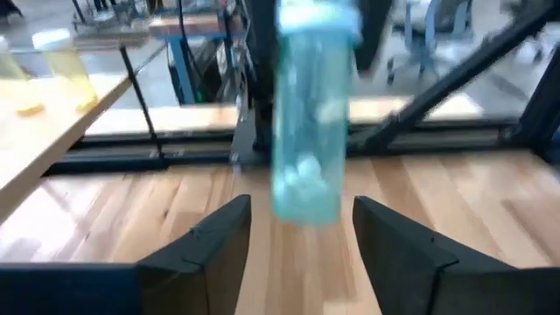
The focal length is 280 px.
Which side would I find the yellow bottle @ [18, 96] on relative to my fingers, left or right? Left
How far must the jaws travel forward to reach the level of the yellow bottle @ [18, 96]? Report lengths in centimeters. 16.2 cm
which way in the cam pic up or down so the jaws face the yellow bottle @ [18, 96] Up
